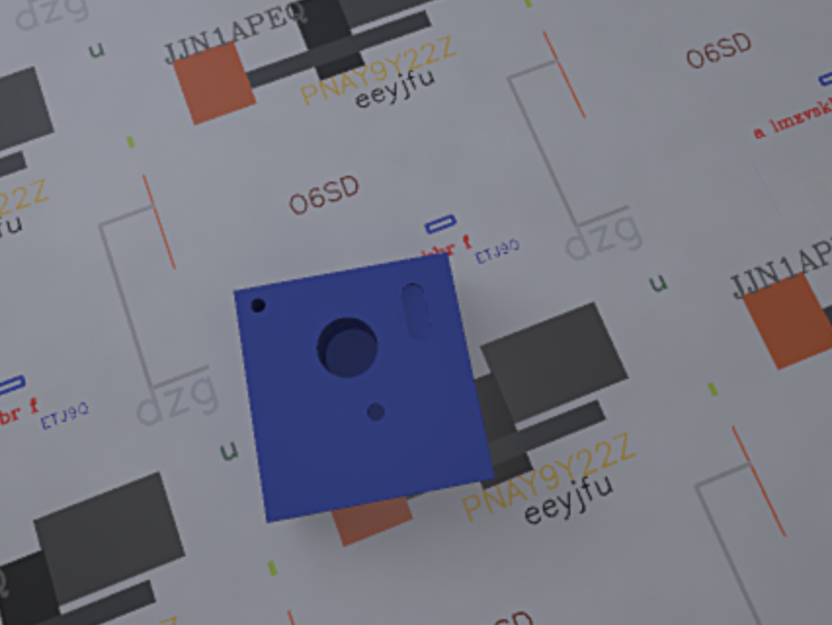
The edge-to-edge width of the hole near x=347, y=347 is 29 mm.
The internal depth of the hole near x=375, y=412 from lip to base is 6 mm.
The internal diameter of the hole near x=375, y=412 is 8 mm.
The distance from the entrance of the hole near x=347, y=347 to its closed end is 36 mm.
